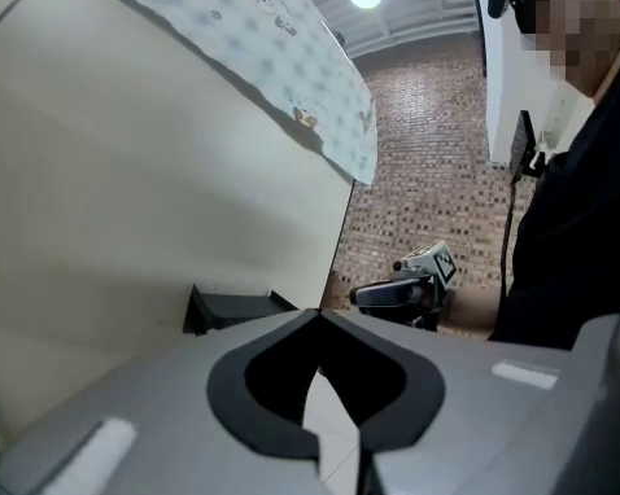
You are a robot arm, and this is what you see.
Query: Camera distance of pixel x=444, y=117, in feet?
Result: 6.6 ft
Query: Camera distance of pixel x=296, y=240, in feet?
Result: 1.7 ft
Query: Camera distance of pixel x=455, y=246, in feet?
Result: 6.1 ft
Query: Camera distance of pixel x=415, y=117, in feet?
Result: 7.4 ft
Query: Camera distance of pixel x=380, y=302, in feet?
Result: 1.0 ft
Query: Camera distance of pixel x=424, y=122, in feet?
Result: 7.1 ft
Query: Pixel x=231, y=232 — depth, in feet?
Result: 1.3 ft
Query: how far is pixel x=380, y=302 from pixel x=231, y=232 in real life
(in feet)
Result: 1.0 ft
